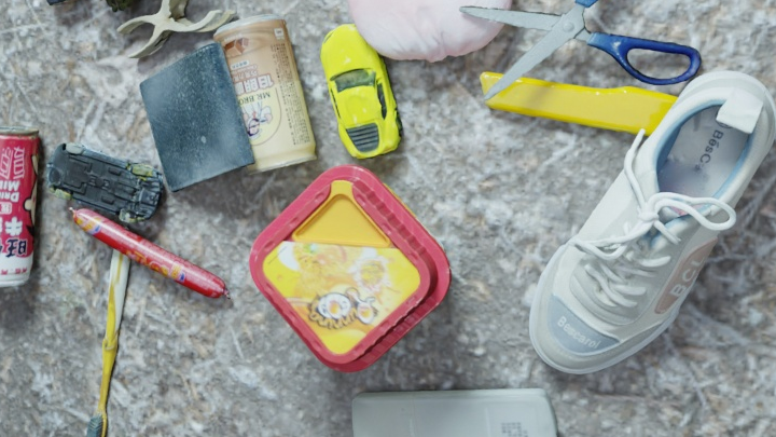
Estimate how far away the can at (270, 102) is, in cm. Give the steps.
Edge pixels: (245, 17), (288, 166)
Actual size ≈ 12.0 cm
Size in the image = √((288 - 245)² + (166 - 17)²) = 155 px
Focal length ≈ 990 px
Distance = focal length · actual size / size in the image = 990 · 12.0 / 155 = 76.6 cm
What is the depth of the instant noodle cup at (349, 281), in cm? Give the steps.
Edge pixels: (291, 202), (408, 332)
Actual size ≈ 12.5 cm
Size in the image = √((408 - 291)² + (332 - 202)²) = 175 px
Distance = focal length · actual size / size in the image = 990 · 12.5 / 175 = 70.7 cm
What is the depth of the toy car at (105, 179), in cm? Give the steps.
Edge pixels: (48, 164), (159, 202)
Actual size ≈ 9.8 cm
Size in the image = √((159 - 48)² + (202 - 164)²) = 117 px
Distance = focal length · actual size / size in the image = 990 · 9.8 / 117 = 82.9 cm
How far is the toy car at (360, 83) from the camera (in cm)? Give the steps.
Edge pixels: (342, 24), (376, 156)
Actual size ≈ 10.4 cm
Size in the image = √((376 - 342)² + (156 - 24)²) = 136 px
Distance = focal length · actual size / size in the image = 990 · 10.4 / 136 = 75.7 cm
